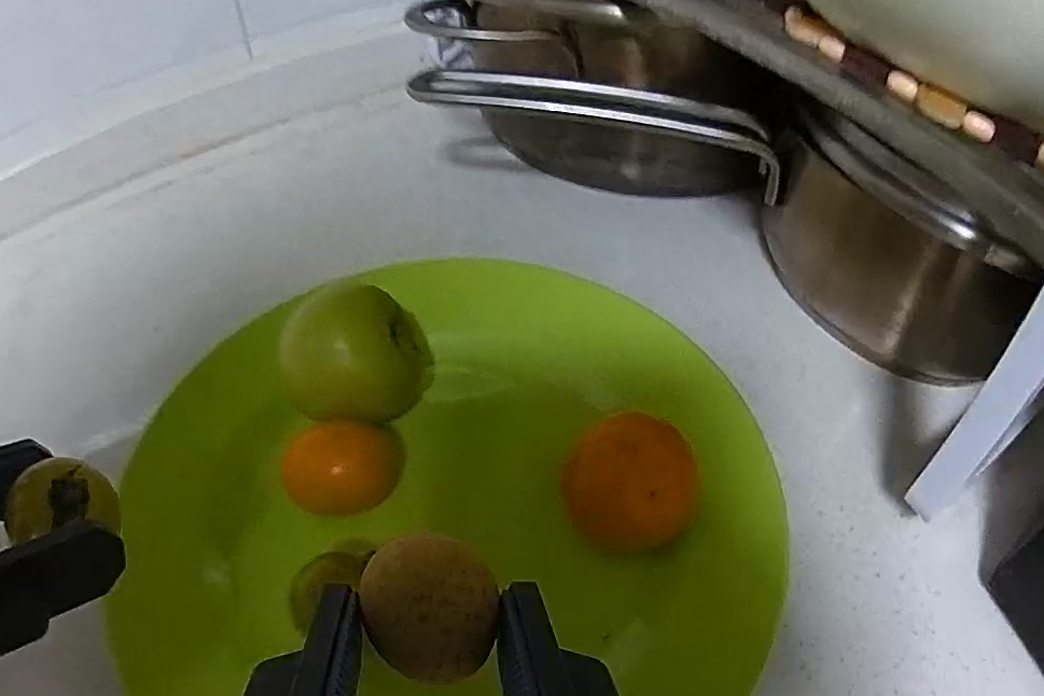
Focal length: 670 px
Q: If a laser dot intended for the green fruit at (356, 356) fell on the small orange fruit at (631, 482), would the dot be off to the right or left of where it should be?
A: right
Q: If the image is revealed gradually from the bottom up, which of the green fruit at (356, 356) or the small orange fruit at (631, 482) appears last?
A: the green fruit
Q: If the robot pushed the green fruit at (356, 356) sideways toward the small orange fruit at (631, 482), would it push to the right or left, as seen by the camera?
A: right
